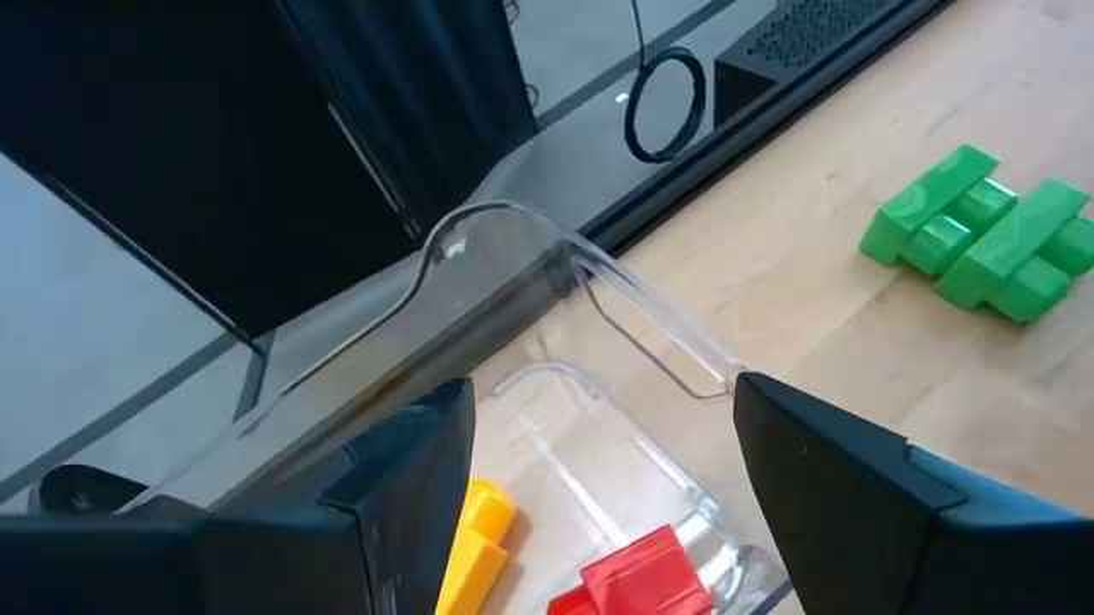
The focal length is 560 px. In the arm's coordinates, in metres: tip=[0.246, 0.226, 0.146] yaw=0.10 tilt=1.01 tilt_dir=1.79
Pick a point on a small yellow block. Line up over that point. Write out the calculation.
Small yellow block: pixel (476, 561)
Going straight down, the gripper lands at: (643, 558)
Gap right in the picture ≈ -0.067 m
Gap up in the picture ≈ 0.004 m
Picture right, in the arm's axes = (cos(yaw), sin(yaw)) = (cos(0.10), sin(0.10)) = (0.995, 0.100)
Picture up, in the arm's axes = (-sin(yaw), cos(yaw)) = (-0.100, 0.995)
Move = gap right * picture right + gap up * picture up = -0.067 * (0.995, 0.100) + 0.004 * (-0.100, 0.995) = (-0.067, -0.003) m
New position = tip + move = (0.246, 0.226) + (-0.067, -0.003) = (0.179, 0.223) m
Length of the move = sqrt((-0.067)^2 + (-0.003)^2) = 0.067 m
Lined up before moving (within 0.02 m)? 0.067 >= 0.02, so no
